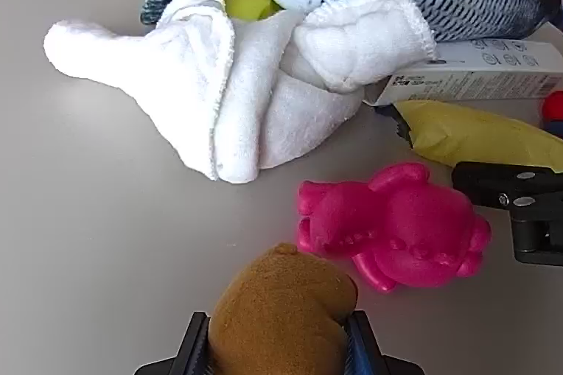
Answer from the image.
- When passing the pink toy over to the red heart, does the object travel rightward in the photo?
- Yes
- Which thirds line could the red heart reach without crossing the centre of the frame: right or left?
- Right
